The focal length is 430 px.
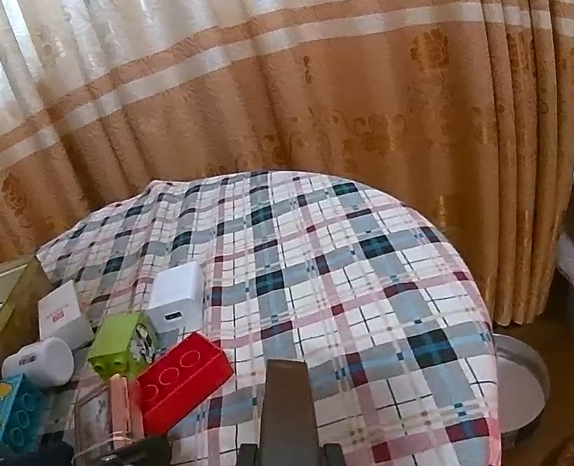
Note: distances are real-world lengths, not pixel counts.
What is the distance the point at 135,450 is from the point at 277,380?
82 mm

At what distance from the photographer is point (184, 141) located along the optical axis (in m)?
0.68

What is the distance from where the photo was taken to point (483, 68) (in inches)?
25.01

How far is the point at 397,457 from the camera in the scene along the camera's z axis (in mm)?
159

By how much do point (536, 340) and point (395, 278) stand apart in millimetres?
820

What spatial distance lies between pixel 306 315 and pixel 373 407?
0.294 ft

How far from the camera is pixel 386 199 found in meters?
0.37

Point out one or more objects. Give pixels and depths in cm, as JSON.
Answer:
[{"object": "red brick", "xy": [182, 389], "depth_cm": 21.5}]

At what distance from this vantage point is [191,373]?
22.7 centimetres

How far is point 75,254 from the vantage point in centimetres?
45.6

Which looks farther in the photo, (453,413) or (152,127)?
(152,127)

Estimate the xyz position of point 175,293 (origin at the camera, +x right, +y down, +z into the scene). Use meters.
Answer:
(-0.079, 0.041, 0.299)

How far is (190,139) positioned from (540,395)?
815 millimetres

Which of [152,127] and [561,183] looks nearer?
[152,127]

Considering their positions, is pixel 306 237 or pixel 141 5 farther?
pixel 141 5

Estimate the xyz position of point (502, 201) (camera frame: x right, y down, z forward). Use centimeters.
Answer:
(40.0, -7.9, 74.5)

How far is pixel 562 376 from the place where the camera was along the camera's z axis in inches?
30.40

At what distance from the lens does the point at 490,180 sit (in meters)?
0.73
